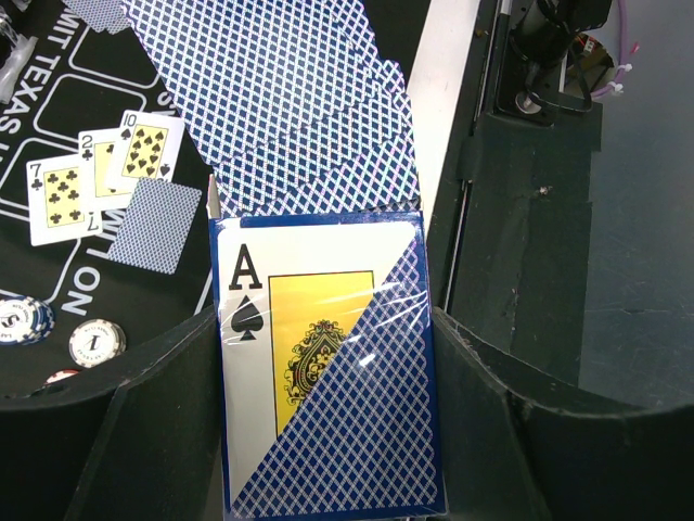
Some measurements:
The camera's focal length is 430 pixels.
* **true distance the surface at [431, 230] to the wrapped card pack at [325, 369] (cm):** 33
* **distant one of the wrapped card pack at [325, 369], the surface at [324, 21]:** surface at [324, 21]
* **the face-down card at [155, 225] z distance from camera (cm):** 40
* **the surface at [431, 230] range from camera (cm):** 43
